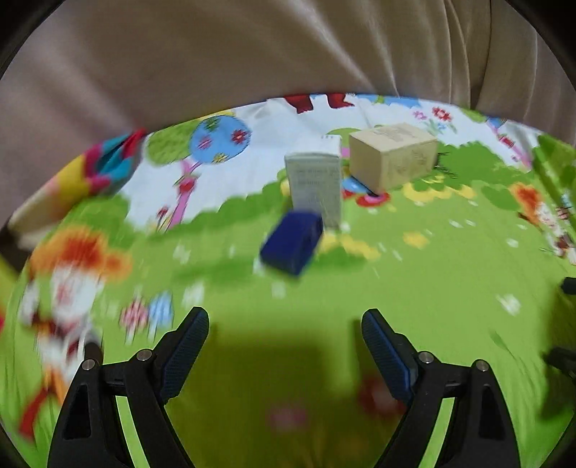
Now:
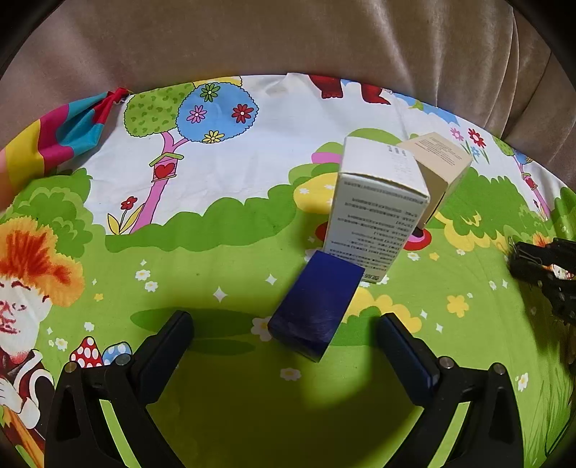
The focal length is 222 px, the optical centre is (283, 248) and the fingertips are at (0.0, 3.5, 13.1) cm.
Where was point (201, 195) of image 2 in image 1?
[216, 198]
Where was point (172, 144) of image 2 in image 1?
[189, 167]
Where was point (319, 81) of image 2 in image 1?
[293, 100]
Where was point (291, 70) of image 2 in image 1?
[269, 96]
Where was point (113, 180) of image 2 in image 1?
[148, 197]
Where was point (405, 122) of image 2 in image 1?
[369, 116]
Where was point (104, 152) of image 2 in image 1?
[137, 179]
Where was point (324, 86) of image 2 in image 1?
[298, 103]
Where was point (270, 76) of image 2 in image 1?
[255, 105]
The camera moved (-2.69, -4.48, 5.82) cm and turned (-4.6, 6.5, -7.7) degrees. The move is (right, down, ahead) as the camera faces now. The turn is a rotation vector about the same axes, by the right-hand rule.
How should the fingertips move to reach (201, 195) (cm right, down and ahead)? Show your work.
In image 1: (216, 198)
Lens distortion: small
Without the rotation = (216, 198) rotated by (4.6, -6.5, 7.7) degrees = (195, 165)
Parallax in y = 165 - 195 = -30 px
Pixels from centre = 165 - 248 = -83 px
Depth = (focal length * move down - pixels from centre * move ahead) / parallax = (222 * (-4.48) - (-83) * 5.82) / (-30) = (-994.56 - (-483.06)) / (-30) = -511.5 / (-30) = 17.1 cm
Right of the camera ~ -6.8 cm
Down from the camera ~ -4.4 cm
Offset = (right, down, depth) - fingertips = (-6.8, -4.4, 17.1) - (0.0, 3.5, 13.1) = (-6.8, -7.9, 4.0) cm
If I closed now, would that point be between the fingertips? no
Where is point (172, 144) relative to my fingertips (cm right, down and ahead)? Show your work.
In image 1: (189, 167)
Lens distortion: too large to triangulate
Depth ~ 20.7 cm
Right of the camera ~ -12.5 cm
Down from the camera ~ -11.7 cm
Offset = (right, down, depth) - fingertips = (-12.5, -11.7, 20.7) - (0.0, 3.5, 13.1) = (-12.5, -15.2, 7.6) cm
If I closed now, would that point be between the fingertips? no
